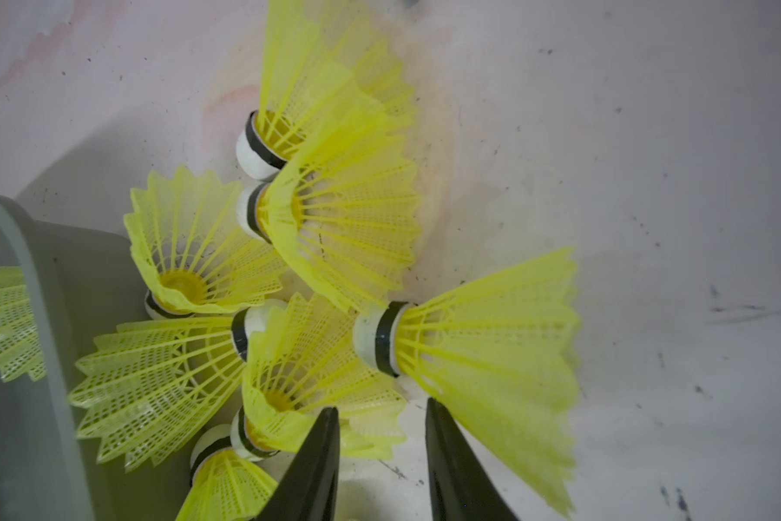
Q: What two moves in the plane perpendicular to the gripper's axis would put the TCP in line with the yellow-green shuttlecock at pixel (231,491)?
A: Just 64 mm to the left and 53 mm down.
Q: How far from the camera would you say the yellow-green shuttlecock at pixel (231,491) is?
A: Its depth is about 125 mm.
